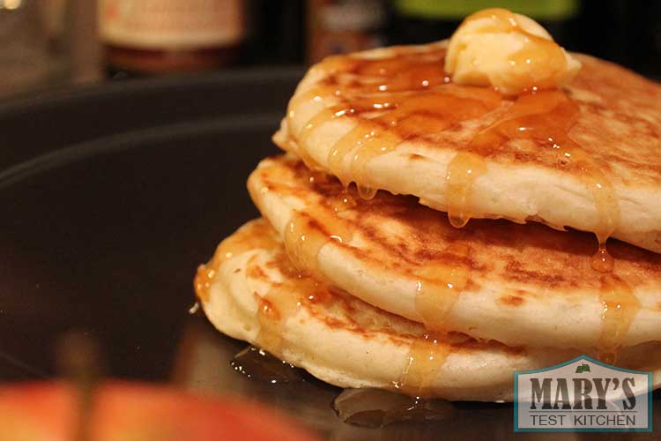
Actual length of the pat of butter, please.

3.0 cm

